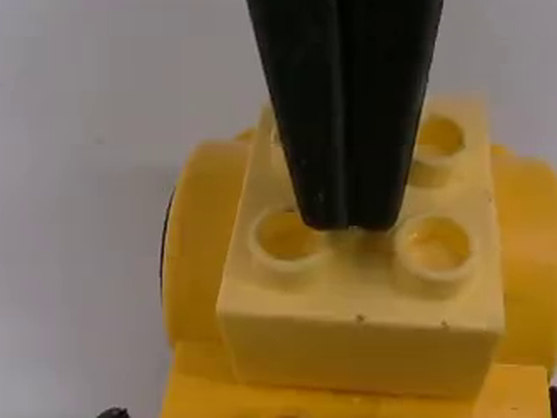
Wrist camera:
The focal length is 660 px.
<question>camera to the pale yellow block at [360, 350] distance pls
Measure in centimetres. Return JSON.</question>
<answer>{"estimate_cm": 7.4}</answer>
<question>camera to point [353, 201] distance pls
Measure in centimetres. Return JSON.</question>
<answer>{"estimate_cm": 7.2}</answer>
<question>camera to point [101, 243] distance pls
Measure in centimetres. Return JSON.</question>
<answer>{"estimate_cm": 12.8}</answer>
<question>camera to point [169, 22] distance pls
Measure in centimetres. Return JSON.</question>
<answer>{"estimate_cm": 16.3}</answer>
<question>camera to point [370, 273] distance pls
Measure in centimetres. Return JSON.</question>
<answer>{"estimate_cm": 7.3}</answer>
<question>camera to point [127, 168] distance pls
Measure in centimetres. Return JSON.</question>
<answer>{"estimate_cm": 13.8}</answer>
